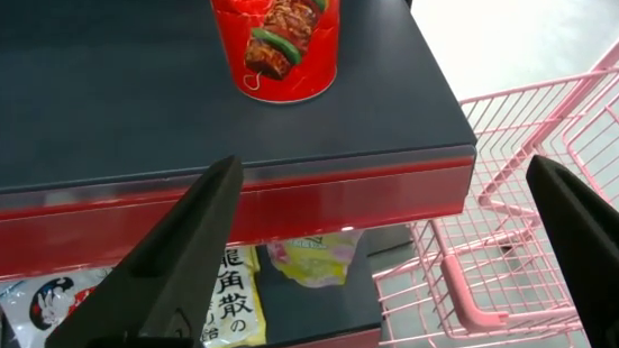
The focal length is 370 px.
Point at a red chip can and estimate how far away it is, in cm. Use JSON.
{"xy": [278, 12], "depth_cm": 18.4}
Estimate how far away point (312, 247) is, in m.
0.501
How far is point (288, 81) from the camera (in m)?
0.214
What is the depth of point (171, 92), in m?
0.224
